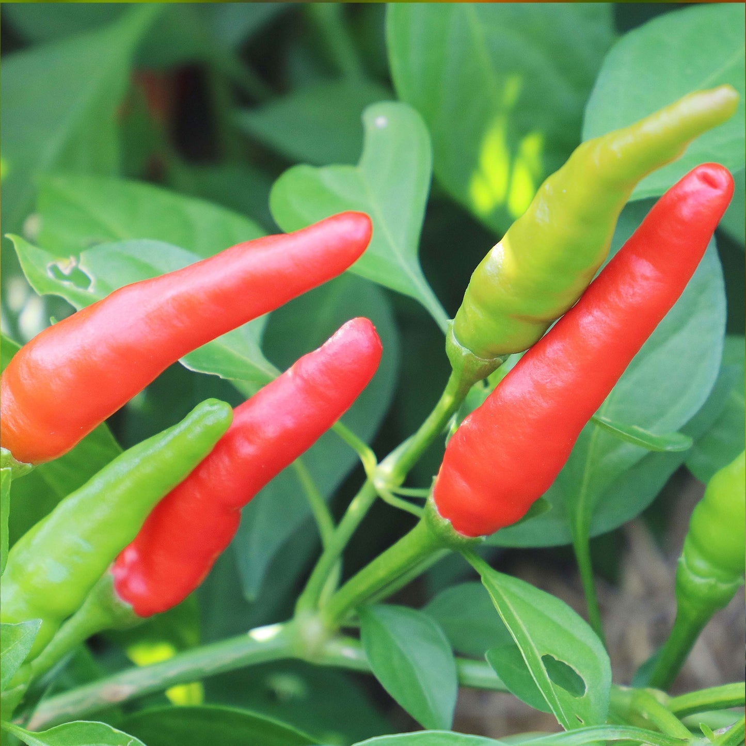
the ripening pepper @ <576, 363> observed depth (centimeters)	13.0
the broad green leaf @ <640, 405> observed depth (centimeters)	16.3
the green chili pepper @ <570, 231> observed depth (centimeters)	12.0
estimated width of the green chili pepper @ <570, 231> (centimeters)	0.9
